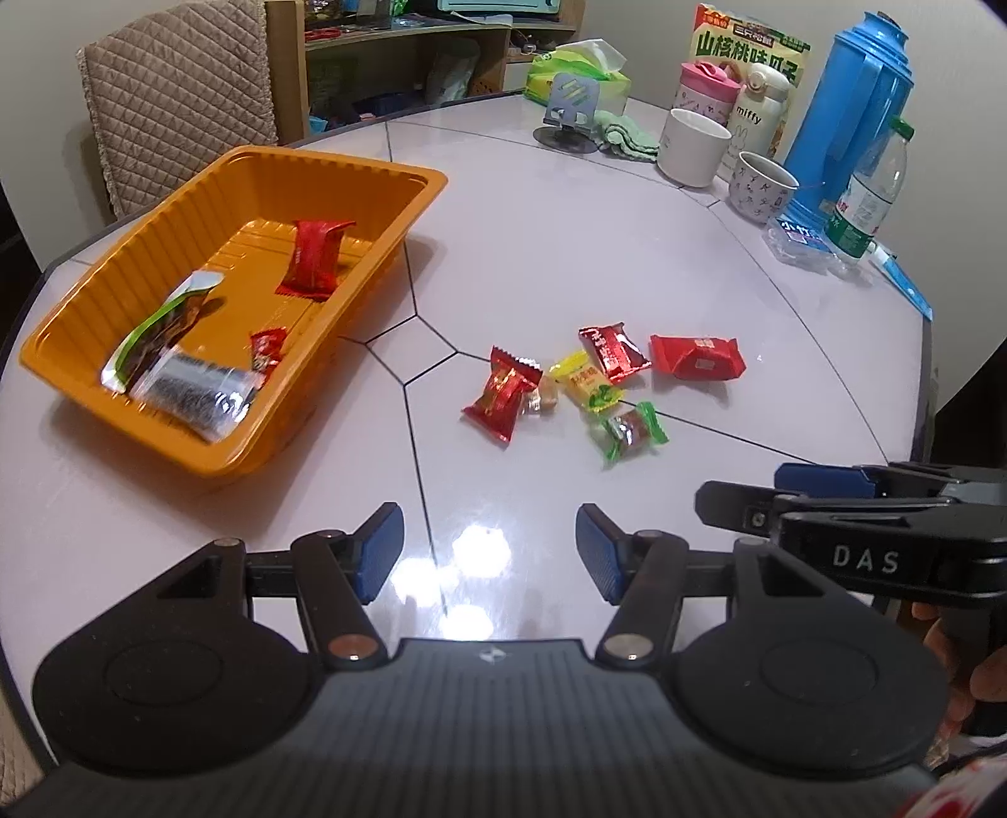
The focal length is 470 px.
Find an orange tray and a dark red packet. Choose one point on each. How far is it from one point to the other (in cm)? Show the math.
Orange tray: at (353, 167), depth: about 33.3 cm
Dark red packet: at (614, 353), depth: about 31.4 cm
Offset across the image: about 24.8 cm
Depth offset = 33.3 - 31.4 = 1.9 cm
Total distance = sqrt(offset across the image^2 + depth offset^2) = sqrt(24.8^2 + 1.9^2) = 24.9 cm
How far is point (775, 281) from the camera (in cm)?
42.8
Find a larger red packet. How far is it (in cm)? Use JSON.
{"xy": [696, 359], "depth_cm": 30.3}
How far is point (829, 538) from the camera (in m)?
0.113
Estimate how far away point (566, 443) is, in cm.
28.1
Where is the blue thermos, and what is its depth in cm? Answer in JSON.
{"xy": [847, 120], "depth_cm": 37.5}
